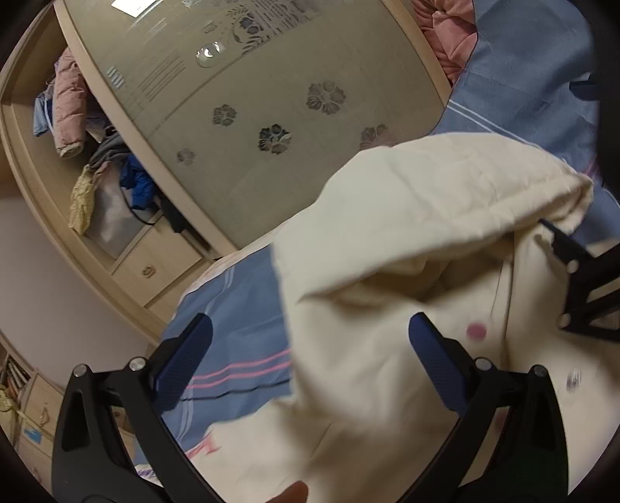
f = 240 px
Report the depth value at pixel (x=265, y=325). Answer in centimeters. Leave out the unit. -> 30.6
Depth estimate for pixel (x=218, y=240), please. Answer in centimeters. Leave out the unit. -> 60.4
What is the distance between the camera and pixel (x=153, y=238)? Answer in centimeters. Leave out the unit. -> 64.6
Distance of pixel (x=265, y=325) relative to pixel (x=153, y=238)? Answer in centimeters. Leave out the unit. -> 57.7
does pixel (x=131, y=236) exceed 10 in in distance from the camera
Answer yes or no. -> yes
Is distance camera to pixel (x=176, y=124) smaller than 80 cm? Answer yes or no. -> yes
